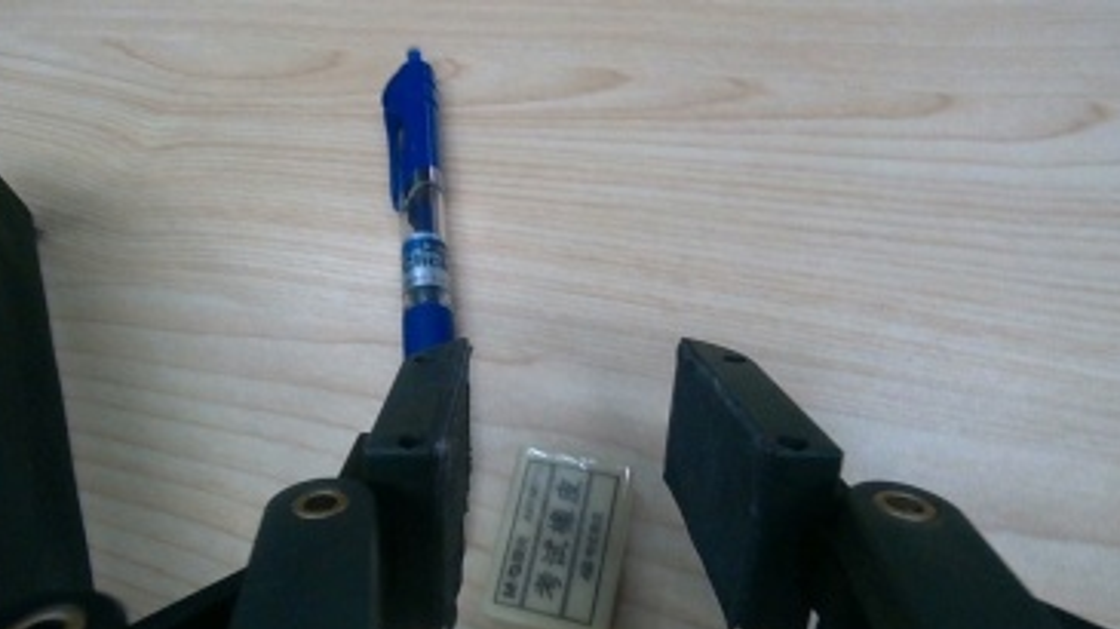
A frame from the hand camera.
Query: What's the depth of the blue pen in this frame (centimeters)? Digits only.
Result: 16.3
Query: What is the direct line distance between the blue pen at pixel (415, 231) and the small white eraser at pixel (553, 541) (centimeters)? Digits only.
Result: 8.3
Query: For a two-finger grasp, how wide is the small white eraser (centimeters)? Digits only.
Result: 2.3
